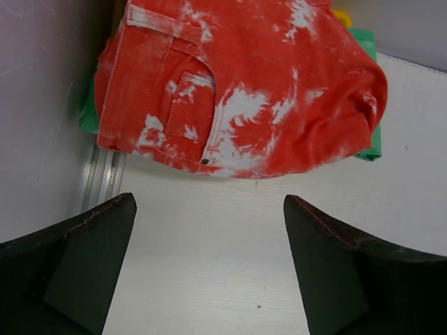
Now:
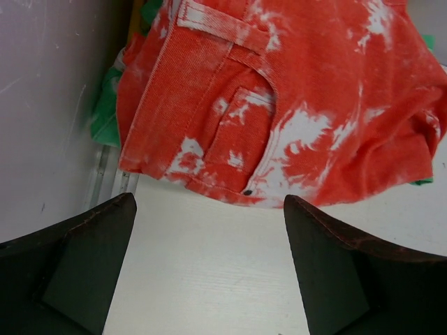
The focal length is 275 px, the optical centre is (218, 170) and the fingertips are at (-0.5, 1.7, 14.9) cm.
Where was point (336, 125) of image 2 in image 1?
[274, 102]
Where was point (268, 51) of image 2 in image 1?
[203, 42]
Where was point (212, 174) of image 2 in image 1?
[173, 145]
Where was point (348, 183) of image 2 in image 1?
[297, 155]
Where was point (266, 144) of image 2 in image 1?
[213, 117]
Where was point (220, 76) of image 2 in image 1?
[167, 63]
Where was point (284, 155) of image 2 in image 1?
[230, 128]
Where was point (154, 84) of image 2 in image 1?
[117, 71]
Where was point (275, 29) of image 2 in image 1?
[206, 25]
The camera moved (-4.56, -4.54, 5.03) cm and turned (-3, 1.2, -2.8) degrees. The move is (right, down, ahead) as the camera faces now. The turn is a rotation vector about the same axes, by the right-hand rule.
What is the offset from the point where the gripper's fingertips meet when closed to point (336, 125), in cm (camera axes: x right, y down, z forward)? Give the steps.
Same point in image 1: (274, 102)
Lens distortion: small
Corrected for the turn = (274, 102) rotated by (3, -1.2, 2.8) degrees = (272, 90)
Shift in x = 272 - 336 = -64 px
Pixels from centre = 272 - 218 = 54 px
Depth = (focal length · move right - pixels from centre · move ahead) / shift = (275 · (-4.56) - 54 · 5.03) / (-64) = (-1254 - 271.62) / (-64) = -1525.62 / (-64) = 23.8 cm
Right of the camera ≈ 10.4 cm
Down from the camera ≈ -3.9 cm
Offset = (right, down, depth) - fingertips = (10.4, -3.9, 23.8) - (-0.5, 1.7, 14.9) = (10.9, -5.6, 8.9) cm
Would closing now pinch that exact spot? no
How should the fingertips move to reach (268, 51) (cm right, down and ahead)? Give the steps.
Same point in image 1: (203, 42)
Lens distortion: small
Corrected for the turn = (203, 42) rotated by (3, -1.2, 2.8) degrees = (204, 23)
Shift in x = 204 - 268 = -64 px
Pixels from centre = 204 - 218 = -14 px
Depth = (focal length · move right - pixels from centre · move ahead) / shift = (275 · (-4.56) - (-14) · 5.03) / (-64) = (-1254 - (-70.42)) / (-64) = -1183.58 / (-64) = 18.5 cm
Right of the camera = (x - centre x) · depth / focal length = (268 - 218) · 18.5 / 275 = 3.4 cm
Down from the camera = (y - centre y) · depth / focal length = (51 - 170) · 18.5 / 275 = -8.0 cm
Offset = (right, down, depth) - fingertips = (3.4, -8.0, 18.5) - (-0.5, 1.7, 14.9) = (3.9, -9.7, 3.6) cm
Would closing now pinch that exact spot? no
